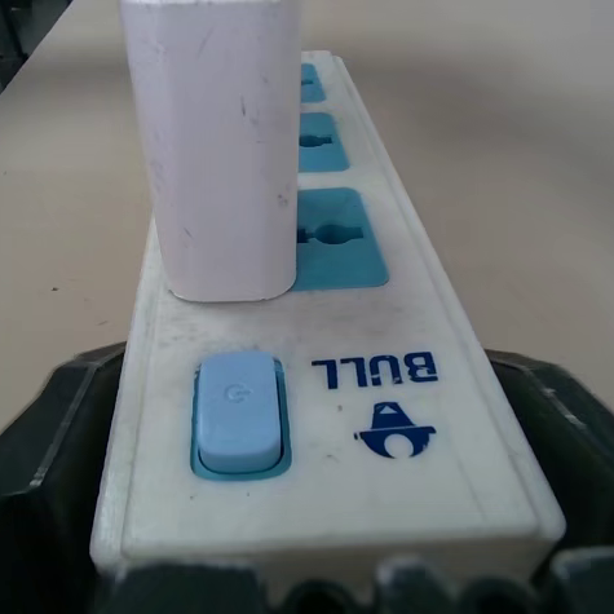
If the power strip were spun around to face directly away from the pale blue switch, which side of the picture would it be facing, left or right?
right

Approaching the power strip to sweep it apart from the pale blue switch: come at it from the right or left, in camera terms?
left

